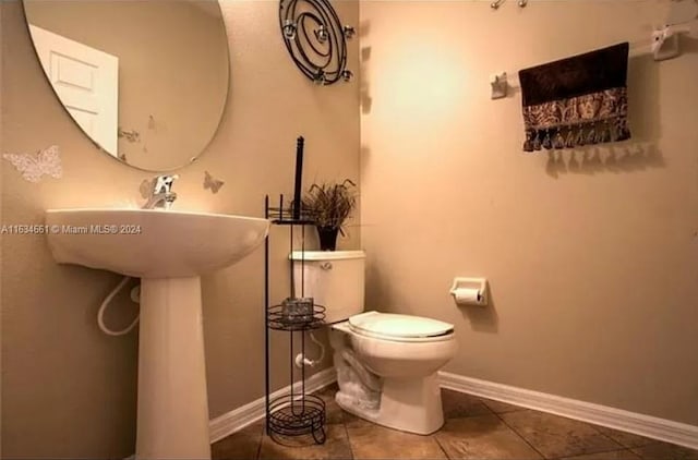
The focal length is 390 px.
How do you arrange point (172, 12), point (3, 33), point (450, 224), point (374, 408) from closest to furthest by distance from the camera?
point (3, 33) < point (172, 12) < point (374, 408) < point (450, 224)

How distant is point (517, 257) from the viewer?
5.68ft

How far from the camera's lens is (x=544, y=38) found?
5.47 ft

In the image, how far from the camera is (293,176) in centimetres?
177

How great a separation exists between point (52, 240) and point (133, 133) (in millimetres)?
403

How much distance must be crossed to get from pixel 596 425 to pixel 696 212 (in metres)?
0.87

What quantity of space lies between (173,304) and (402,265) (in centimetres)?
124

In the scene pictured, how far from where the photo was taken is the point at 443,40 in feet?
6.40

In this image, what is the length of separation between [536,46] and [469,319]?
125cm

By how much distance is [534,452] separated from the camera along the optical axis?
1330mm

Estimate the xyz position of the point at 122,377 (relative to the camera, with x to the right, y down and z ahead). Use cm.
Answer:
(-68, 45, 118)

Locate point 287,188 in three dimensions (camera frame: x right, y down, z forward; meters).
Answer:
(-0.27, -0.19, 1.74)

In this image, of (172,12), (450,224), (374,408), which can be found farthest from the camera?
(450,224)

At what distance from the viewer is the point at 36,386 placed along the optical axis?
3.31 ft

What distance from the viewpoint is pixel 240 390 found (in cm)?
152

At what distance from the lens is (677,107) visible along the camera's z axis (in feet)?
4.58

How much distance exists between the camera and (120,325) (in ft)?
3.84

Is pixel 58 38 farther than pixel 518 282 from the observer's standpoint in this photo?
No

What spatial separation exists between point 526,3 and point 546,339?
1459mm

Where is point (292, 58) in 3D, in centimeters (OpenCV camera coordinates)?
(-26, -79, 180)

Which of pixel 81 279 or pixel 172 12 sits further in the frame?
pixel 172 12

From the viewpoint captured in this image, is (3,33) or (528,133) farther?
(528,133)

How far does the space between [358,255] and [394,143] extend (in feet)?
2.26
